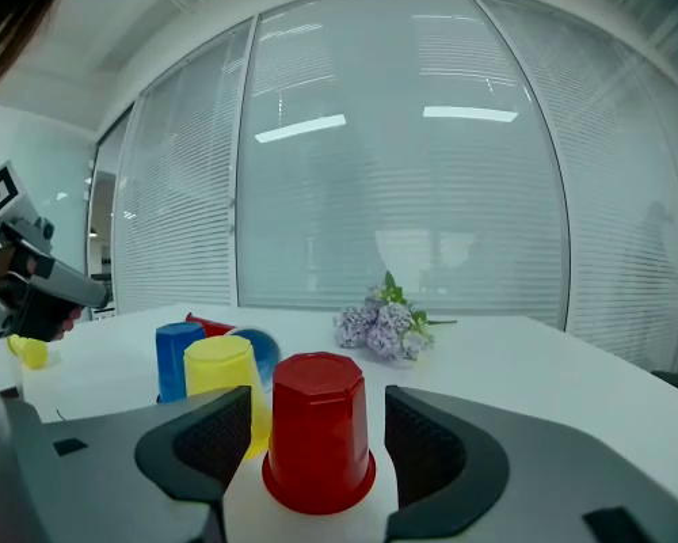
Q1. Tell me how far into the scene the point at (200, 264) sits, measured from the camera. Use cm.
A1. 70.7 centimetres

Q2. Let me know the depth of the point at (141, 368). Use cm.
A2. 19.2 centimetres

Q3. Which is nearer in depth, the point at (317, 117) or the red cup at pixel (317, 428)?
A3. the red cup at pixel (317, 428)

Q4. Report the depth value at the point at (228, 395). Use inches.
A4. 2.7 inches

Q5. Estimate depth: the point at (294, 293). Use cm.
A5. 63.0 centimetres

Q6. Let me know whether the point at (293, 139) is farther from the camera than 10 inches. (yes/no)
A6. yes

